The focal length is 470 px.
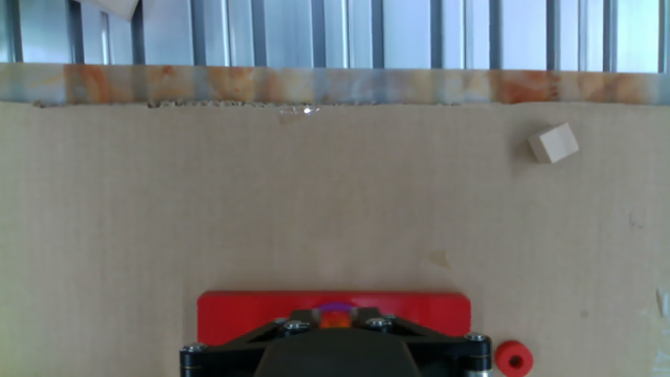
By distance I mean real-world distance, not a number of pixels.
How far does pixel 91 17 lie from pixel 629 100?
1.209 ft

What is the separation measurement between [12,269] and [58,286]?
0.032m

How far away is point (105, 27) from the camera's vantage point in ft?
1.028

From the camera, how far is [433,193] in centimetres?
32.2

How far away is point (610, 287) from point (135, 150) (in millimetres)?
337

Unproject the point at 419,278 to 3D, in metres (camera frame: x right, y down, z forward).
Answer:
(0.055, 0.057, 0.326)

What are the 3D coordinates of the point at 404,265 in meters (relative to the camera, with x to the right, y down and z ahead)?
(0.045, 0.048, 0.325)

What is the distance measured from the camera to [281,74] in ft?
1.046

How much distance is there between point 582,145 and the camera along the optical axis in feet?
1.062

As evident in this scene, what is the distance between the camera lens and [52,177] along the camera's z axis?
313 millimetres

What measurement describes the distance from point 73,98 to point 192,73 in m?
0.079

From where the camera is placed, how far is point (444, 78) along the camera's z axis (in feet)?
1.059

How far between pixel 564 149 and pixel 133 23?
0.293 m

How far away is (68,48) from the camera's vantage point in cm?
31.2

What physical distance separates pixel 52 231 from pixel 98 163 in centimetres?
5.5

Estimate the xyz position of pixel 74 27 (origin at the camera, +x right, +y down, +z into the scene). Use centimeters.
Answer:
(-17.4, -11.0, 31.2)

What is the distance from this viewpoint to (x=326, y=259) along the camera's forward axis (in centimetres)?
32.2

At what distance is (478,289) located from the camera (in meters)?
0.327
